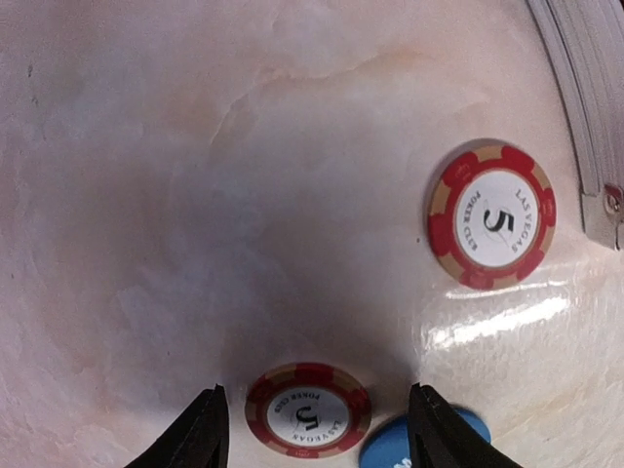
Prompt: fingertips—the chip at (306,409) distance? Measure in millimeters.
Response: I'd put it at 6 millimeters.

